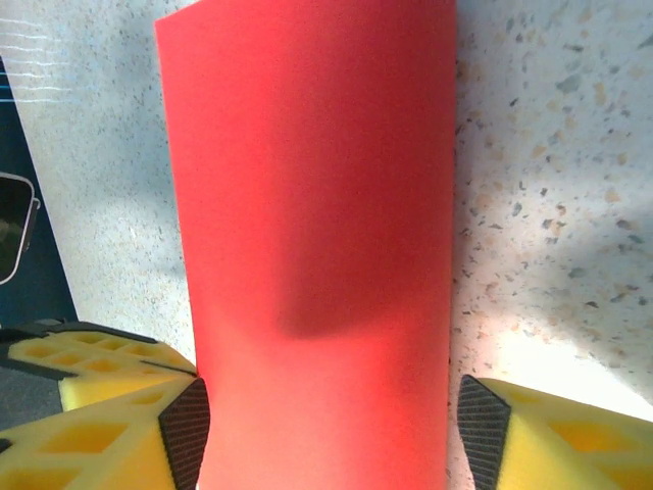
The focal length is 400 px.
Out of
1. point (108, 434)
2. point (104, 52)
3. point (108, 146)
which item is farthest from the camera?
point (108, 146)

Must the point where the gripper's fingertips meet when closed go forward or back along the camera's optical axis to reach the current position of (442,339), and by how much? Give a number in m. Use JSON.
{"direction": "forward", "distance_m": 0.023}

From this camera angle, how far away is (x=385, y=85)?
92mm

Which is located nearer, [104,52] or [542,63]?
[542,63]

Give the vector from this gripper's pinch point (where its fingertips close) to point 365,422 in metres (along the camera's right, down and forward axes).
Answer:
(0.009, 0.014, 0.018)

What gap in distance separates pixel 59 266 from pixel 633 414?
2.240ft

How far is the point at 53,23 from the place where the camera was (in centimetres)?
33.7

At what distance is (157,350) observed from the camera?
0.15 m

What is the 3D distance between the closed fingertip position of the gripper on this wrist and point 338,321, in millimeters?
20

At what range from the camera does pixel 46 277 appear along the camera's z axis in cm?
58.3

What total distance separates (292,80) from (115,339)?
0.406 feet

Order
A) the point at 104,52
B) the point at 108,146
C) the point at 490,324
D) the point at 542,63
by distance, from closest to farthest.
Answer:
1. the point at 542,63
2. the point at 490,324
3. the point at 104,52
4. the point at 108,146

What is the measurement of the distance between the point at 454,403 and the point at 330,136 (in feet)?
0.31

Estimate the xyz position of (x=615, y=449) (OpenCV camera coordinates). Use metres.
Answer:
(0.045, 0.031, 0.061)

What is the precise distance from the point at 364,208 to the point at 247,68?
4.3cm

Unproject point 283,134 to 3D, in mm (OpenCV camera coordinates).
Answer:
(-11, -27, 95)

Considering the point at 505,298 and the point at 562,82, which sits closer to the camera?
the point at 562,82

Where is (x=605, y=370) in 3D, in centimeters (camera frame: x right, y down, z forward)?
(6.7, 2.9, 9.6)

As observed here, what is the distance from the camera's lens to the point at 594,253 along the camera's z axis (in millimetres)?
92

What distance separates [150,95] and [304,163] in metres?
0.19

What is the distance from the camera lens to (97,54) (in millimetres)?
282

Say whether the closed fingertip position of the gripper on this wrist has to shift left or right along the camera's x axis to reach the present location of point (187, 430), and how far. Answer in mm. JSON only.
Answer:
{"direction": "left", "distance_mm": 30}

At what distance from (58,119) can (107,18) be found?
0.20 m

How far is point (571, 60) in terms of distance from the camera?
0.282 feet

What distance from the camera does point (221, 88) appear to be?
99 millimetres

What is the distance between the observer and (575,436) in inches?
2.68
